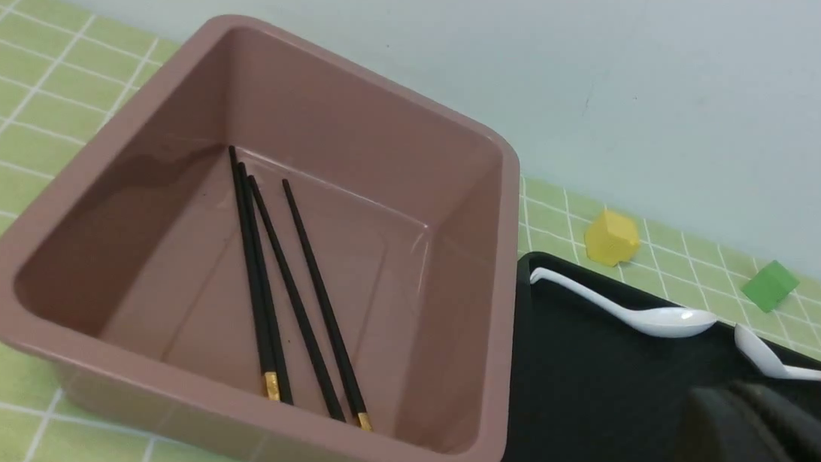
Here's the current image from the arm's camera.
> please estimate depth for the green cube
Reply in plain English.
The green cube lies at roughly 27.0 inches from the camera.
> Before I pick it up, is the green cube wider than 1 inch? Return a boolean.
True
